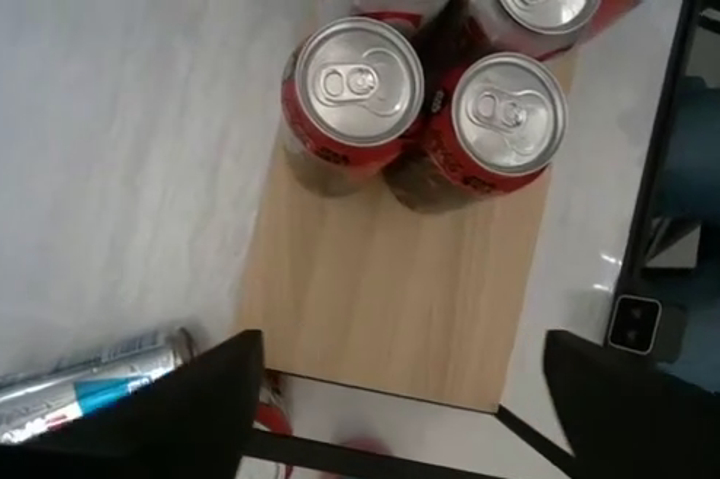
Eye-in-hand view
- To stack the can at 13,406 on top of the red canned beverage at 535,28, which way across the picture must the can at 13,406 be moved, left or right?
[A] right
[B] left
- A
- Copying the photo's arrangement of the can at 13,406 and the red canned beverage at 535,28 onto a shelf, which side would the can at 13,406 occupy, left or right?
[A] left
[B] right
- A
